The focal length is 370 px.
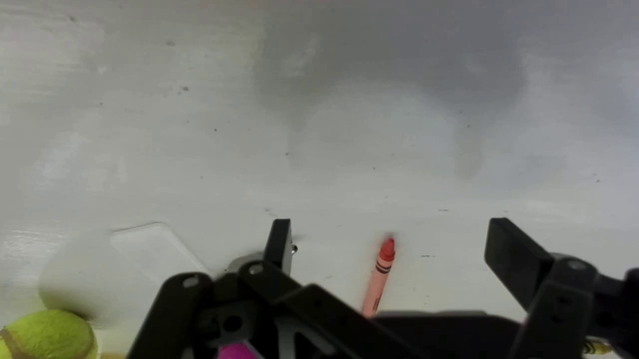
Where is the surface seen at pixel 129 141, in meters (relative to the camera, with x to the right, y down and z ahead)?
(-0.082, -0.017, 0.156)

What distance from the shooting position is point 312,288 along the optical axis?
0.097 m

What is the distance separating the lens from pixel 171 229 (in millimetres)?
196

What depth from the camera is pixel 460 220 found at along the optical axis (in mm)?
183

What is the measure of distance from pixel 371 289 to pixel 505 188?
101mm

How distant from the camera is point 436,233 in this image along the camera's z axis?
7.48 inches

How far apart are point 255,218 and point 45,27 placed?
0.368 ft

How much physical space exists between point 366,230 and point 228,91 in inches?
3.88

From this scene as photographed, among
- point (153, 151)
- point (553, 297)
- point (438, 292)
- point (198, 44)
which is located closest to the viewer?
point (553, 297)

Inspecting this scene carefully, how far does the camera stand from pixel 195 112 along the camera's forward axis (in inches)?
5.73

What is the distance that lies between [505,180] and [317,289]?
0.361ft

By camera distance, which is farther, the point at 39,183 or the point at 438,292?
the point at 438,292

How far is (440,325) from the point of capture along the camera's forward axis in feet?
0.301

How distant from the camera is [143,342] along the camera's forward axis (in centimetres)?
8.5

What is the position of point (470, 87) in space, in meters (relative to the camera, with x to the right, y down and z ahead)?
(0.054, -0.035, 0.133)

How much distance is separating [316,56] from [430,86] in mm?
43

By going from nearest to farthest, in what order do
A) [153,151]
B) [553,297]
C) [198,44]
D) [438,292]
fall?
[553,297]
[198,44]
[153,151]
[438,292]

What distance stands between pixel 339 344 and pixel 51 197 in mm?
175

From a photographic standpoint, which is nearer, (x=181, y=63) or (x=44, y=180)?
(x=181, y=63)

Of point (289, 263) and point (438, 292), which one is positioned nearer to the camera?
point (289, 263)

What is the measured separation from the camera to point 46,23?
12.3 centimetres

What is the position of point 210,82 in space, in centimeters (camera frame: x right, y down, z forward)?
(-4.1, -3.7, 13.6)

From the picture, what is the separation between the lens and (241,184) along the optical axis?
0.562ft
